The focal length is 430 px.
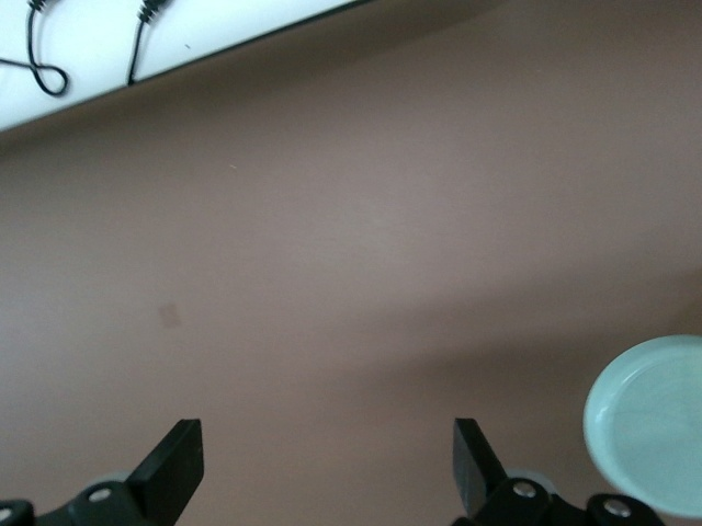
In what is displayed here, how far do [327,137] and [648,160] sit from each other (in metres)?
0.328

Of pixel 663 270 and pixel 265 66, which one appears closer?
pixel 663 270

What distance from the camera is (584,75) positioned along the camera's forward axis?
422mm

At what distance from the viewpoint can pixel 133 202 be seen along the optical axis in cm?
52.0

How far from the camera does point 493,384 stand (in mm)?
452

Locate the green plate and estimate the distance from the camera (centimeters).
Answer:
(652, 427), 41.2 centimeters

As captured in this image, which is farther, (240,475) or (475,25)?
(240,475)

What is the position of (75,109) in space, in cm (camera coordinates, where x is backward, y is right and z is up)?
(-53.0, -35.2, 20.0)

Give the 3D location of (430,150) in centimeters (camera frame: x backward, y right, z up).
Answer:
(-45.3, 8.1, 12.5)

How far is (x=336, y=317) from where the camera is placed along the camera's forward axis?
48.0 cm

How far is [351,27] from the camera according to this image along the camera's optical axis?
1.520ft

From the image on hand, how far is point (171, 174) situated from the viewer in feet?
1.671

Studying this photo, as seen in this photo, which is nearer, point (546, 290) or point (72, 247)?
point (546, 290)

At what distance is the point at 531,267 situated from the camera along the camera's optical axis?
440 mm

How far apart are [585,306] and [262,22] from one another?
473 mm

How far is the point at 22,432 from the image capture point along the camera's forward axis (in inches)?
22.22

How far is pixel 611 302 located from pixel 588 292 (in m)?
0.025

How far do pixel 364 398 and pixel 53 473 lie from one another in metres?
0.437
